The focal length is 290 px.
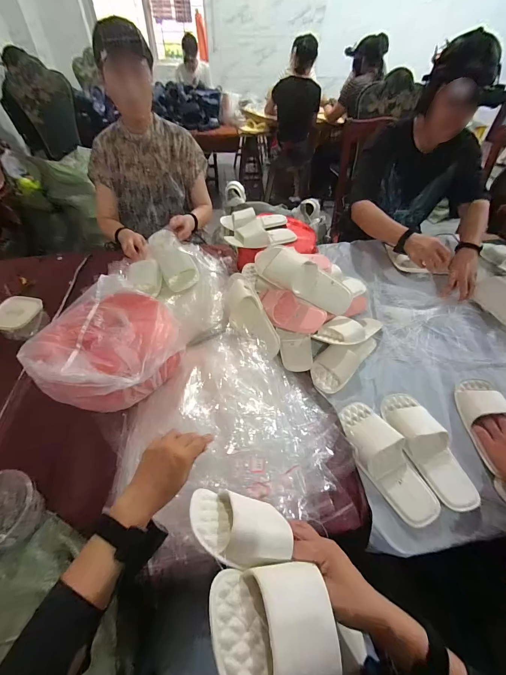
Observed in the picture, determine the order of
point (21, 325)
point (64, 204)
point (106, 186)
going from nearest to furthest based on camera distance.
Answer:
point (21, 325) → point (106, 186) → point (64, 204)

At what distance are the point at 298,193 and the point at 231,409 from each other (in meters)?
2.18

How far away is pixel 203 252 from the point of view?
1.02 meters

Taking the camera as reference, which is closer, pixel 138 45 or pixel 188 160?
pixel 138 45

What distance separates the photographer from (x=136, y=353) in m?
0.57

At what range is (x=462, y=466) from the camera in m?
0.56

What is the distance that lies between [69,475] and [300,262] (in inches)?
27.22

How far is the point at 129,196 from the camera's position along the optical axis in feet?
3.47

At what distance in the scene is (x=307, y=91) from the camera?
71.36 inches

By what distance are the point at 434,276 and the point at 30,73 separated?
2.52m

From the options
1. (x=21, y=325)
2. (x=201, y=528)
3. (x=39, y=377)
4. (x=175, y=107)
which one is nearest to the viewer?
(x=201, y=528)

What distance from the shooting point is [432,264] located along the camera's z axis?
781mm

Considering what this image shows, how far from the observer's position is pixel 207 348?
712 mm

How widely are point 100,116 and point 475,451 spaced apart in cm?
273.3

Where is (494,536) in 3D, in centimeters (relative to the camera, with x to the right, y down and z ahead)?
(41.0, 33.7, 48.4)

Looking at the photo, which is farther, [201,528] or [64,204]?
[64,204]

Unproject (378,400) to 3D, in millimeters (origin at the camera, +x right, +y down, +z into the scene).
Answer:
(290, 146, 660)

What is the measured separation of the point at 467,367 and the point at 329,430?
16.16 inches

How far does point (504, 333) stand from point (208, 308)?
802mm

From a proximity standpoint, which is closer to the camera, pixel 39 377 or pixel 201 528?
pixel 201 528

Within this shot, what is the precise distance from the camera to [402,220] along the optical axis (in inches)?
44.00

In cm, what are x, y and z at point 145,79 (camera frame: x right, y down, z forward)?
(-32.3, -77.4, 85.8)

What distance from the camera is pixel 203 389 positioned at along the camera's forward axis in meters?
0.61
